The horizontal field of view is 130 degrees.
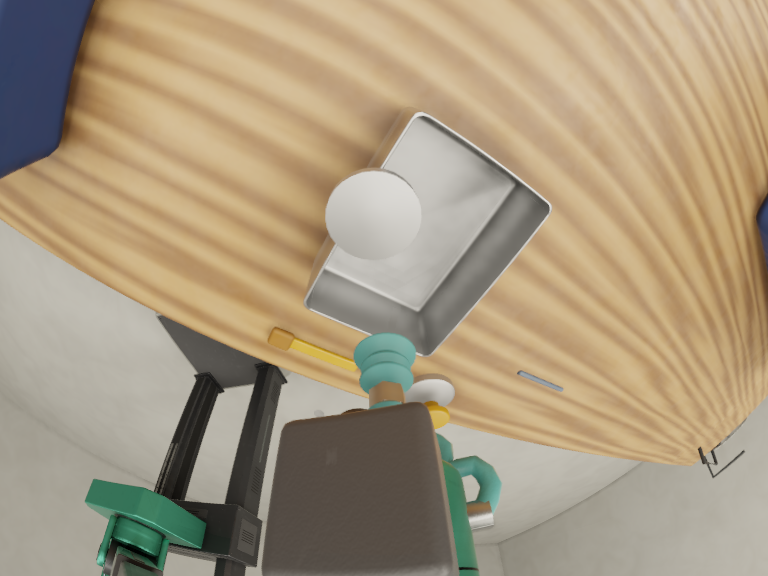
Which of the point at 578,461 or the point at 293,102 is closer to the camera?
the point at 293,102

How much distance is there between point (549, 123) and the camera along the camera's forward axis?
325 mm

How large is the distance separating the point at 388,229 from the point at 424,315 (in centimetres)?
18.9

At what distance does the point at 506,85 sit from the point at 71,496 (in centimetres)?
457.5

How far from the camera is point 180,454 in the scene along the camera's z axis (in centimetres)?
103.7

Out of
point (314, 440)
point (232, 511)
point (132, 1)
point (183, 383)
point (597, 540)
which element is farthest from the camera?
point (597, 540)

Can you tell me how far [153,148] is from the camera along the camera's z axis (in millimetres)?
315

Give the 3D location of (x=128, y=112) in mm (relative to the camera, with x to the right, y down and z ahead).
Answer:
(-303, -208, 285)

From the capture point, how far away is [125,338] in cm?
158.5

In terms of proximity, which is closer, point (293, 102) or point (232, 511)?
point (293, 102)

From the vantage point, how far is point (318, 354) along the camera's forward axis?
490 mm

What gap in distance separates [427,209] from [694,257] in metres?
0.52

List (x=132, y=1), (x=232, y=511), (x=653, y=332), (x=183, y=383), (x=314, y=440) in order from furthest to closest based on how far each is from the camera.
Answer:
(x=183, y=383) > (x=232, y=511) > (x=653, y=332) > (x=132, y=1) > (x=314, y=440)

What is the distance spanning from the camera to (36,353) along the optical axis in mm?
1669

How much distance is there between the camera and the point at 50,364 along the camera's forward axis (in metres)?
1.73

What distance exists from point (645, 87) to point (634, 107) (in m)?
0.04

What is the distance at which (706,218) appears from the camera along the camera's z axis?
38.9 centimetres

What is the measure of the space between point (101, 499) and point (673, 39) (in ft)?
5.01

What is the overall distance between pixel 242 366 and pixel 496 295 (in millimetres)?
1235

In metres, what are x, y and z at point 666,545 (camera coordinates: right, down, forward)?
(3.397, 3.096, 2.196)

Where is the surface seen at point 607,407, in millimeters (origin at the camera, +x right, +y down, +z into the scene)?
(534, 286, 655)

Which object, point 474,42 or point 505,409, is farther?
point 505,409

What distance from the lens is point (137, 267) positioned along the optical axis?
0.40 metres
